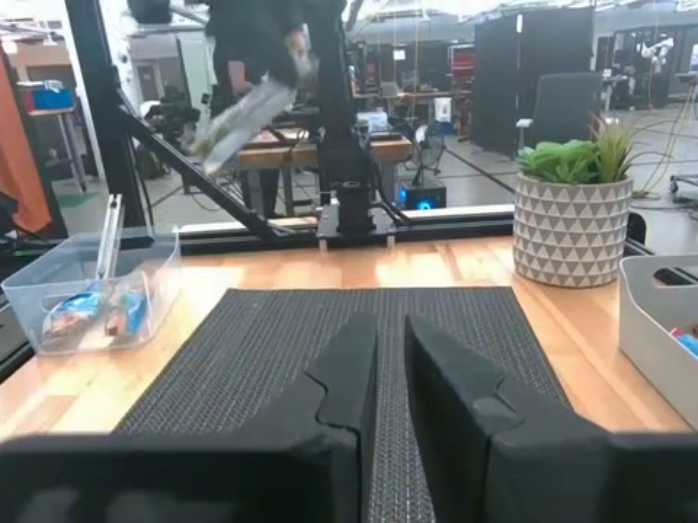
From this vantage point, how far off is the bar @ (133,313)?
A) 492 mm
B) 751 mm
Answer:
A)
When you look at this picture and think about how far things are from the camera, which would you say is nearer, point (694,156) or point (109,199)?
A) point (109,199)
B) point (694,156)
Answer:
A)
At what distance from the camera does point (89,243) appear?
A) 1105 mm
B) 388 mm
C) 655 mm
D) 230 mm
Answer:
C)
